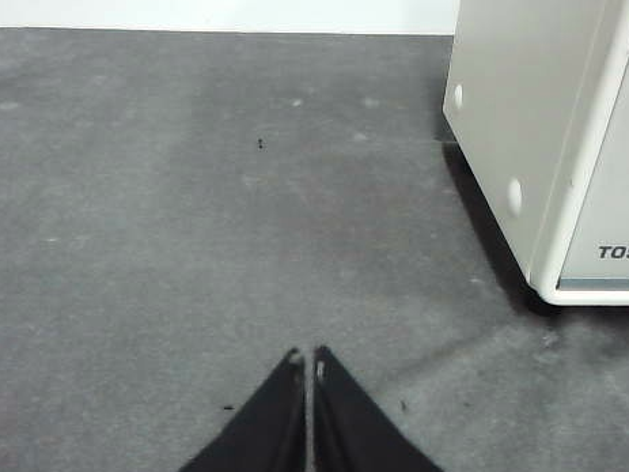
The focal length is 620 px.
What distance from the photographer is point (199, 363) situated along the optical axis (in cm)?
27.7

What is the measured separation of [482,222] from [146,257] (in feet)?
0.660

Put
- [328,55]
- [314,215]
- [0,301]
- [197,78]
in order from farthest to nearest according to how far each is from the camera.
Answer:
[328,55] > [197,78] > [314,215] > [0,301]

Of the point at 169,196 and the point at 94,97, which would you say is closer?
the point at 169,196

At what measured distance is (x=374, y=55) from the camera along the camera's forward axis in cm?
63.8

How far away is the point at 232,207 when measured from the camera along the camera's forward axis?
1.269 ft

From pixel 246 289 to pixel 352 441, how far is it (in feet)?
0.791

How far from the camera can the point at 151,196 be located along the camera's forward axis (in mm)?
395

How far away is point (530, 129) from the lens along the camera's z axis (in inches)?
11.14

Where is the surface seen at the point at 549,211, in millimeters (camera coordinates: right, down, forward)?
(100, -10, 263)

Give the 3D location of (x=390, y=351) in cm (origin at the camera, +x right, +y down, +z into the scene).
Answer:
(3.5, 5.3, 28.7)

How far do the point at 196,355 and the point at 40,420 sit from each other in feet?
0.222

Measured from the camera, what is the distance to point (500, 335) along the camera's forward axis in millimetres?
297

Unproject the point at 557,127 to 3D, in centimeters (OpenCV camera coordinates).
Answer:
(10.0, -4.5, 25.5)

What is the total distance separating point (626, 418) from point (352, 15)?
54.7cm

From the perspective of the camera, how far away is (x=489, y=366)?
0.280 meters

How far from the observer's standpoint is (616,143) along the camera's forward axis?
0.234m

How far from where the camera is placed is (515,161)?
301 millimetres

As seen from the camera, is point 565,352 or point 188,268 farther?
point 188,268

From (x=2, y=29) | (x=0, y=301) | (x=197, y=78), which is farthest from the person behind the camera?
(x=2, y=29)

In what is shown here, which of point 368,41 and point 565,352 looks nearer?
point 565,352

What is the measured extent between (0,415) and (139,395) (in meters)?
0.054

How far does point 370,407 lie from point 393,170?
34.9 centimetres
